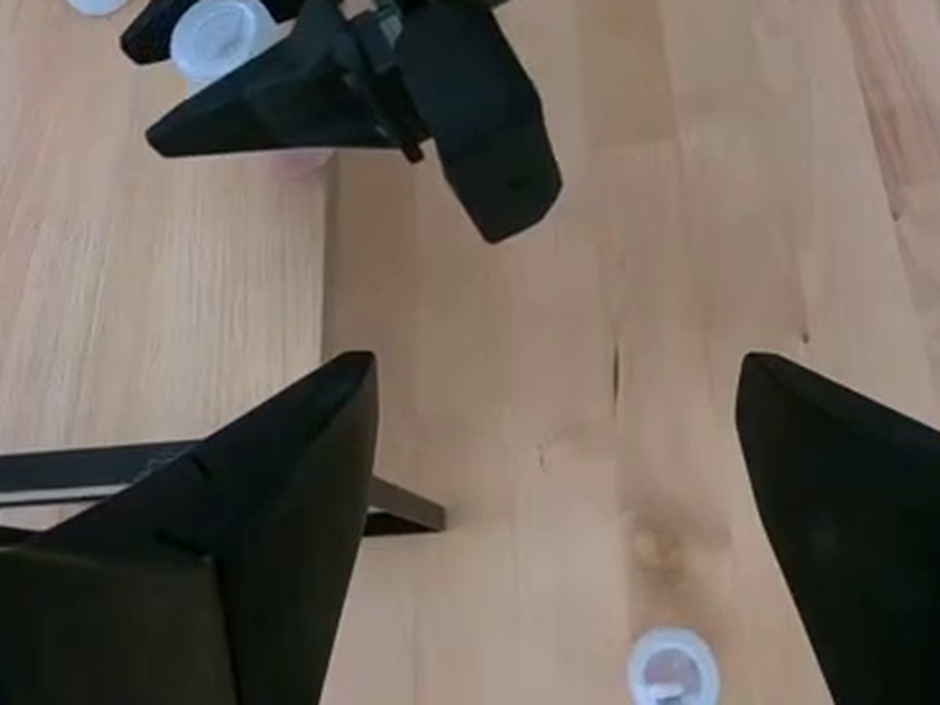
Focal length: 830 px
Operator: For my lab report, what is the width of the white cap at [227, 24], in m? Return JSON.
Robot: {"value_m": 0.031}
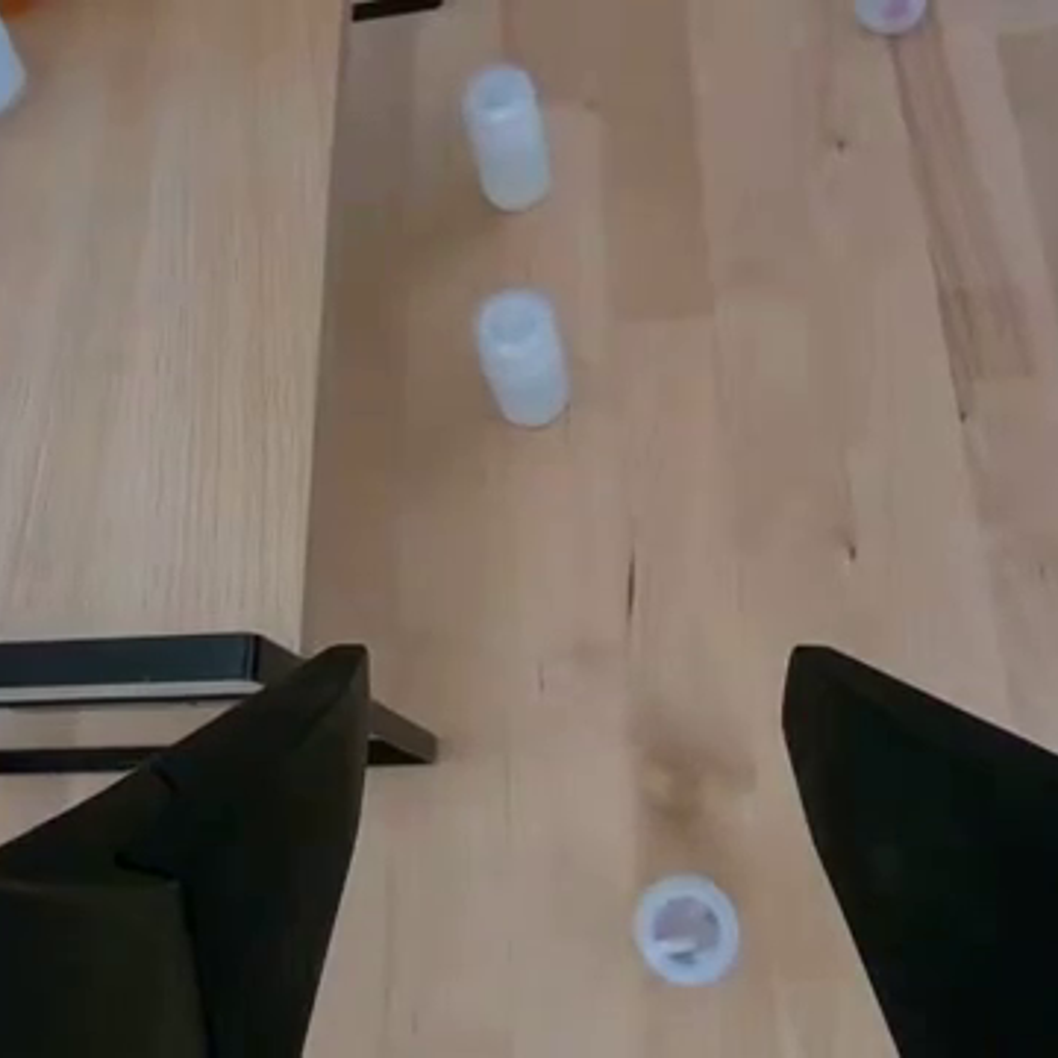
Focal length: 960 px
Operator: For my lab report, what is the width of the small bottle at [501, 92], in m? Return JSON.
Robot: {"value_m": 0.033}
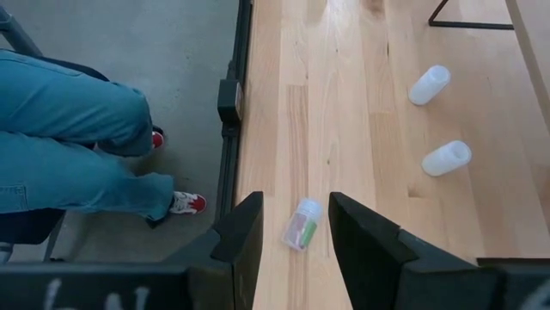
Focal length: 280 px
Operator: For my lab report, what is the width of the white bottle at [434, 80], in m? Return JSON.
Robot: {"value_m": 0.034}
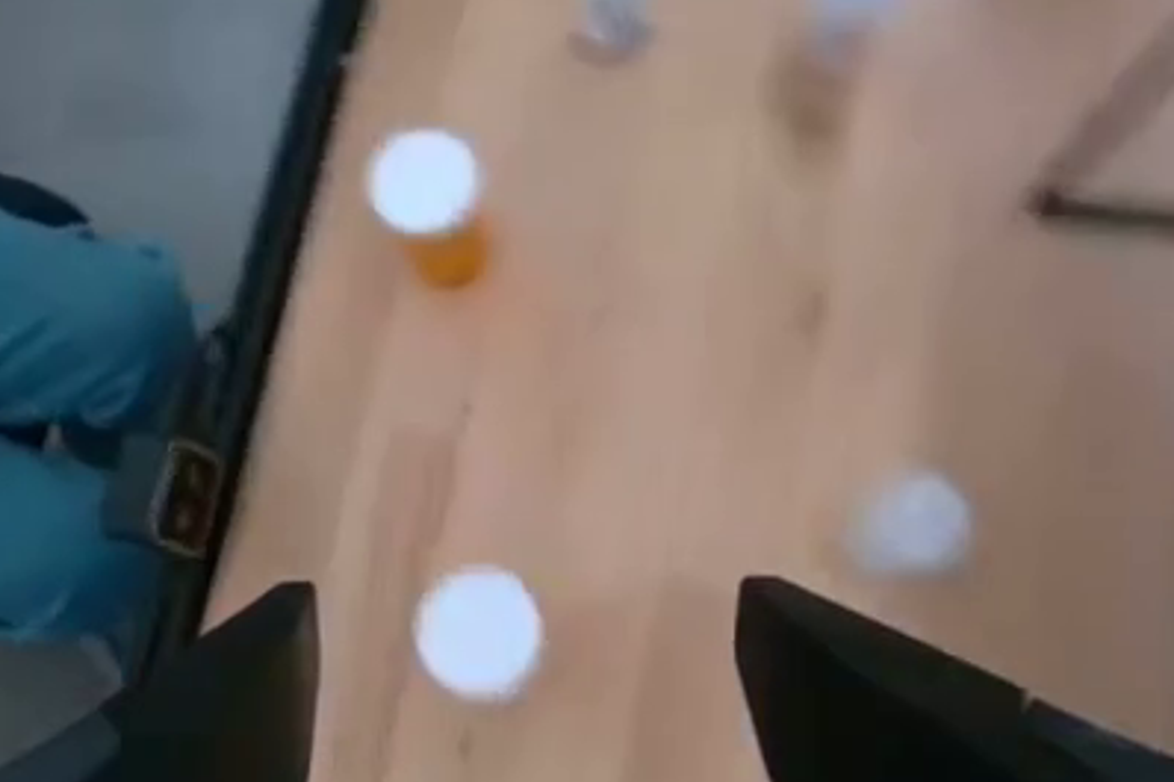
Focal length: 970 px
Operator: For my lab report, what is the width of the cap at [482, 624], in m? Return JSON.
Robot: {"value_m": 0.044}
